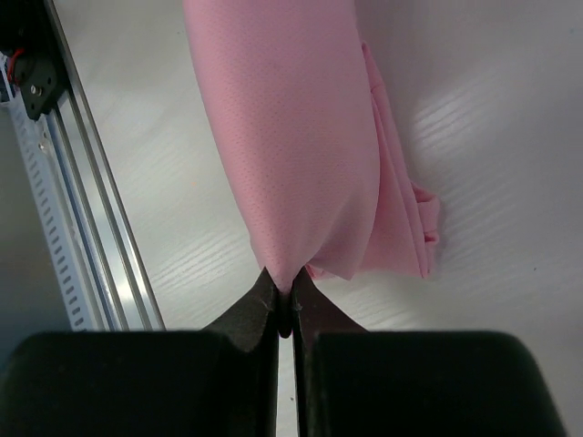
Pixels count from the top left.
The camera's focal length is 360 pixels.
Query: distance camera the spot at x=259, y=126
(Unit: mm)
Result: 108 millimetres
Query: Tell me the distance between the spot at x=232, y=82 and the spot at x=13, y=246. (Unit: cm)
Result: 43.9 centimetres
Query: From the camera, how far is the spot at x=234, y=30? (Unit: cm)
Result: 10.9 centimetres
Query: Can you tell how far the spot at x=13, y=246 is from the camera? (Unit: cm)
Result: 41.4 centimetres
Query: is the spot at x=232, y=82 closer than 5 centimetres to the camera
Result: No
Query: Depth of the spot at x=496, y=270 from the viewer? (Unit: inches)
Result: 6.1 inches
